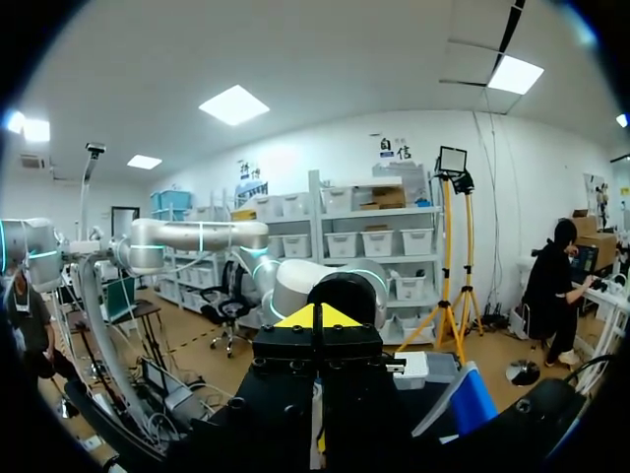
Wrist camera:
If you stretched a string from the surface at 404,199 straight to the surface at 393,199, how long would it be? Answer in a sentence.
The distance separating the surface at 404,199 and the surface at 393,199 is roughly 0.4 feet.
In this image, is the surface at 404,199 over 3 feet away from the camera?
Yes
From the camera's point of view, is the surface at 444,332 or the surface at 348,119 farther away? Answer in a sentence.
Of the surface at 348,119 and the surface at 444,332, the one sitting further away is the surface at 348,119.
How far does the camera sit from the surface at 283,165? Answer in a sentence.
The estimated depth of the surface at 283,165 from the camera is 8.7 feet.
How far off is the surface at 411,285 from whoever took this picture? Answer in a sentence.
Seen from the camera, the surface at 411,285 lies at a depth of 5.4 feet.
